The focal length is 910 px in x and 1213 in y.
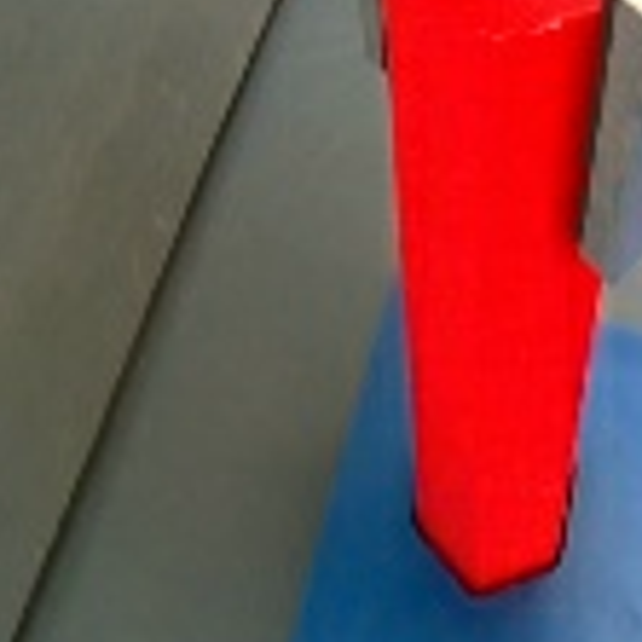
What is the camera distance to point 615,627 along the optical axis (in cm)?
21.5

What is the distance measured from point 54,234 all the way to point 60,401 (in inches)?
1.67

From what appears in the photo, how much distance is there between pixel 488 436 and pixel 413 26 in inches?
2.80

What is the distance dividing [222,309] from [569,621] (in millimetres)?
167

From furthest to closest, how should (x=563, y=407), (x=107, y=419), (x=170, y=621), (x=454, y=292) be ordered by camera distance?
(x=107, y=419) → (x=170, y=621) → (x=563, y=407) → (x=454, y=292)

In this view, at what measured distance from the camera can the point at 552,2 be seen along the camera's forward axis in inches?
4.51

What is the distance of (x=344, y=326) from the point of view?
32.9cm

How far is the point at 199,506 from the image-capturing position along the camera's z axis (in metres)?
0.31

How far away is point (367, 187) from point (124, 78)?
0.10 metres

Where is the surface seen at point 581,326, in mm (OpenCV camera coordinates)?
(47, 1, 159)

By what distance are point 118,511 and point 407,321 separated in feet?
0.55

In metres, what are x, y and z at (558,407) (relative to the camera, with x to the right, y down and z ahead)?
(0.046, 0.013, 0.172)

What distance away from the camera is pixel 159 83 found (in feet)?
1.17

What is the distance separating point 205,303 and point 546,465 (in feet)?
0.60

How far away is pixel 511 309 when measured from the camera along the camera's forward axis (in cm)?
14.9

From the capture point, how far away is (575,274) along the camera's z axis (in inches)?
5.82

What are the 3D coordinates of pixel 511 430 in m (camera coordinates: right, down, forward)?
(0.037, 0.016, 0.174)

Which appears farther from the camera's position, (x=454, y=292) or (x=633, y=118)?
(x=454, y=292)

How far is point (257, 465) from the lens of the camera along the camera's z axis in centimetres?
31.1

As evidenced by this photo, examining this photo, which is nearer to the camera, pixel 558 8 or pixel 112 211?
pixel 558 8

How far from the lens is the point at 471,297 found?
5.81 inches

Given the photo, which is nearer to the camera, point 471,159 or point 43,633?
point 471,159

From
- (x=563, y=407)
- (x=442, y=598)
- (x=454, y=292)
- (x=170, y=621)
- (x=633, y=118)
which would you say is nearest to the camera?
(x=633, y=118)
